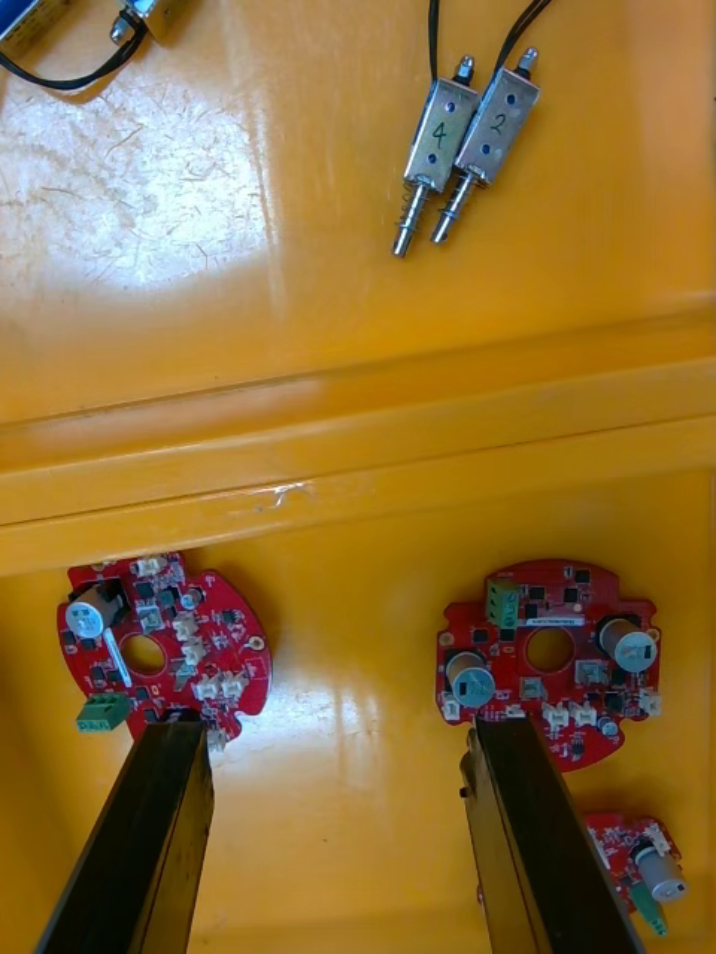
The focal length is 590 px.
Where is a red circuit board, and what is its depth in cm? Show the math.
Location: (578, 601)
Opposite edges: (437, 665), (658, 665)
Span in the image = 658 − 437 = 221 px
Physical span ≈ 9.0 cm
Distance from the camera = focal length × physical span / span in the image = 590 × 9.0 / 221 = 24.0 cm
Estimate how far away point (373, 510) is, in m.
0.159
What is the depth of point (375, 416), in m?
0.153
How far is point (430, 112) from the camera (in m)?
0.177
